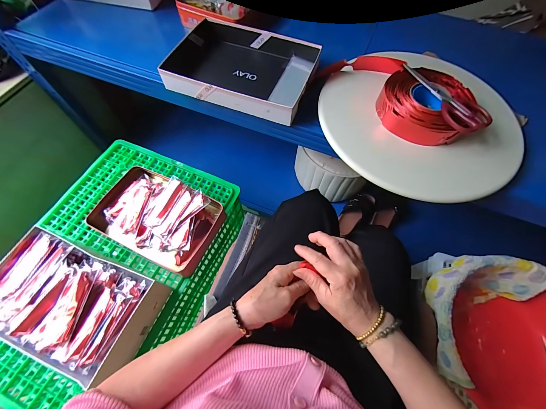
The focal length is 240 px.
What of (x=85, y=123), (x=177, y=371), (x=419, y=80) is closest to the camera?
(x=177, y=371)

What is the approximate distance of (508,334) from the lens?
0.55 m

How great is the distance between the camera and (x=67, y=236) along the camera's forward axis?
650 millimetres

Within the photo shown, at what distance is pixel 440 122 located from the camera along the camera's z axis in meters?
0.45

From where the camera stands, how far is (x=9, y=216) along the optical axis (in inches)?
37.54

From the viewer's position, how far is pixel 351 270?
0.994ft

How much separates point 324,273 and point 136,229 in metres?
0.51

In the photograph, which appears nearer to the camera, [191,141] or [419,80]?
[419,80]

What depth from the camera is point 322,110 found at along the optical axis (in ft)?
1.70

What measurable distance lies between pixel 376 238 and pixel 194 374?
0.43m

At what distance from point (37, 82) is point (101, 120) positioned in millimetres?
223

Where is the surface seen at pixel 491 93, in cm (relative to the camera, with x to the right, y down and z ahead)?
(49.3, -25.1, 55.0)

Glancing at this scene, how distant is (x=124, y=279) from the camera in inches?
20.76

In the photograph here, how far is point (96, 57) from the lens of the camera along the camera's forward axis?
2.276 ft

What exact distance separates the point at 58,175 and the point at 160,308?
93.2cm

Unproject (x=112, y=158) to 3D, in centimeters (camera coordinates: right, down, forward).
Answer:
(-50.0, -14.4, 75.8)

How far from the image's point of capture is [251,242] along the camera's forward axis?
564 mm

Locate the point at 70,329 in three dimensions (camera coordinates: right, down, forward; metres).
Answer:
(-0.388, 0.240, 0.467)

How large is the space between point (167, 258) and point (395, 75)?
667 millimetres

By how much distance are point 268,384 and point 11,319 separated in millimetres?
537

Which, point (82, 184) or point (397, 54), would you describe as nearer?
point (397, 54)

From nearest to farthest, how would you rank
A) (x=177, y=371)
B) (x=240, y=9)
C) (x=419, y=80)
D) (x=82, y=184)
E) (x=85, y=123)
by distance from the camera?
(x=177, y=371) → (x=419, y=80) → (x=240, y=9) → (x=82, y=184) → (x=85, y=123)

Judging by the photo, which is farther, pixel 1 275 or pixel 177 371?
pixel 1 275
